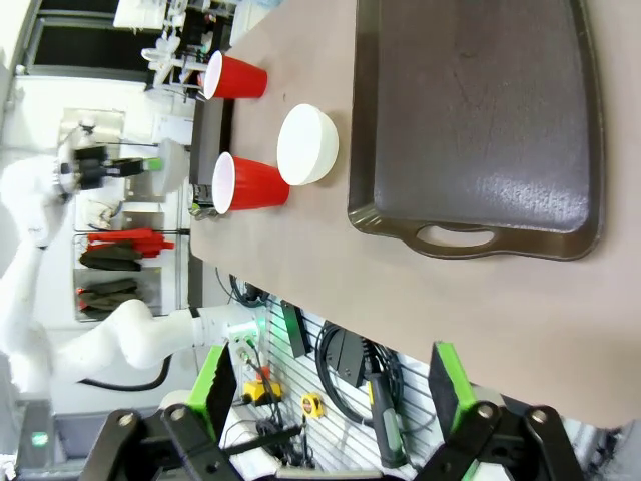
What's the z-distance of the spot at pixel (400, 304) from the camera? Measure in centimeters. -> 40.0 centimetres.
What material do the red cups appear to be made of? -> Plastic
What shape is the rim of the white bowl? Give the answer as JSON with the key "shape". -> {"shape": "round"}
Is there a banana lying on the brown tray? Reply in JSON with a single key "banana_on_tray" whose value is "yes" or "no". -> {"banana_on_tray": "no"}
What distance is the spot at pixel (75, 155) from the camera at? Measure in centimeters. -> 56.5 centimetres.
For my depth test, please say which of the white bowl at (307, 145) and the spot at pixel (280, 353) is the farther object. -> The spot at pixel (280, 353).
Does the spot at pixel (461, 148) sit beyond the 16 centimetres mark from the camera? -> Yes.
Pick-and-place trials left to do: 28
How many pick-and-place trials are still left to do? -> 28 trials
